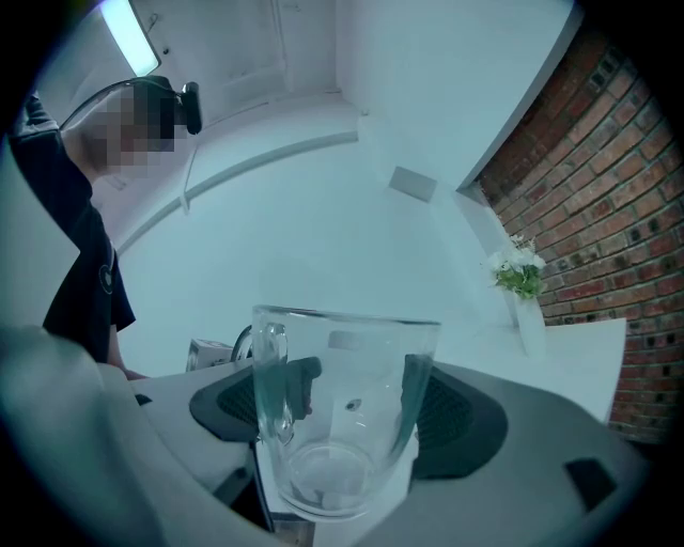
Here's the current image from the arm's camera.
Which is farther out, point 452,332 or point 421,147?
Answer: I think point 421,147.
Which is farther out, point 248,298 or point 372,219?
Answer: I think point 372,219.
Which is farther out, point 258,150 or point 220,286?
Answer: I think point 258,150.
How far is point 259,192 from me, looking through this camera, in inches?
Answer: Approximately 30.7 in.
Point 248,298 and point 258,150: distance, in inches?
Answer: About 36.9 in.
